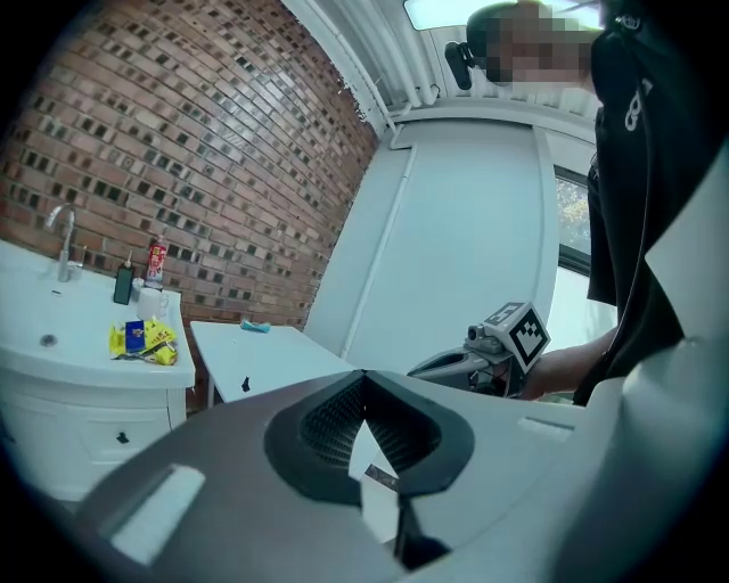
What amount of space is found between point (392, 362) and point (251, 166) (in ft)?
4.08

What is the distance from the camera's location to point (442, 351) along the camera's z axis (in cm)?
81.4

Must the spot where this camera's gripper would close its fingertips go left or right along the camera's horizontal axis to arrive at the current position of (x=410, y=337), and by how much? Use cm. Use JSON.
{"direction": "right", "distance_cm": 24.1}

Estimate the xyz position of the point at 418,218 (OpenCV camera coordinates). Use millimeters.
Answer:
(340, -439, 1024)

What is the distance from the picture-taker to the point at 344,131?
980 mm

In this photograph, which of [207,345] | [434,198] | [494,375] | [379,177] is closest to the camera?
[494,375]

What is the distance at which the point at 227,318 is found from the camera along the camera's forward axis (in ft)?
2.46

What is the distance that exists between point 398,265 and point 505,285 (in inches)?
23.57

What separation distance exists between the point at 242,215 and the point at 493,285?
128.6cm

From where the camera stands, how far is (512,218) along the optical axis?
76.4 cm

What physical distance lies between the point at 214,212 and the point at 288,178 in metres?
0.43

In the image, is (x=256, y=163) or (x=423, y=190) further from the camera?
(x=423, y=190)

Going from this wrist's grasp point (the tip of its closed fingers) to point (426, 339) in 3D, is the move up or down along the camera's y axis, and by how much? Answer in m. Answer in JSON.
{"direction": "down", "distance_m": 0.227}

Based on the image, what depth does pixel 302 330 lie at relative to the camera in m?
1.25

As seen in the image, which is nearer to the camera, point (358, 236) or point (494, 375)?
point (494, 375)

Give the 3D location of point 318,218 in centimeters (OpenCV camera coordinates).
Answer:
(-30.6, -45.6, 107.2)

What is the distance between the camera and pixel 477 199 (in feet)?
2.86

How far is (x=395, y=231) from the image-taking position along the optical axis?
107.5 cm

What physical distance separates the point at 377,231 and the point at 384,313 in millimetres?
556

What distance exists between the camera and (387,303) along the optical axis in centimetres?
100.2

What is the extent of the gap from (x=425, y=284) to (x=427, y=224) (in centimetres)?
37.3

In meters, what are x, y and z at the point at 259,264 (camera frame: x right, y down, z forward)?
(-0.567, -0.120, 0.838)

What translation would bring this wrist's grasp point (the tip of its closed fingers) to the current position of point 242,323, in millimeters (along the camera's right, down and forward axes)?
(-580, 119, 587)

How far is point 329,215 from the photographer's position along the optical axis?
114.9 cm

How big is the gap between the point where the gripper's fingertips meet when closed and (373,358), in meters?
0.94

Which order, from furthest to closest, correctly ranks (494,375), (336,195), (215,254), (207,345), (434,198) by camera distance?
(336,195) → (434,198) → (215,254) → (207,345) → (494,375)
